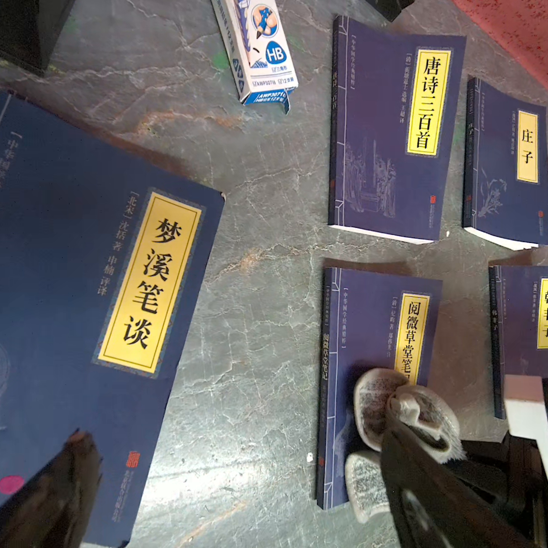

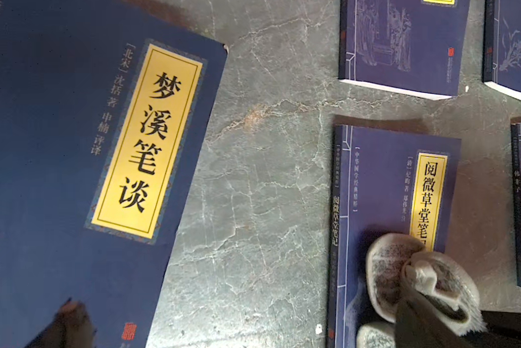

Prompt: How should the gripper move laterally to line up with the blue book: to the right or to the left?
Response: left

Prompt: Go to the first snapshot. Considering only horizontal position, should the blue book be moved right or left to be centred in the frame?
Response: right

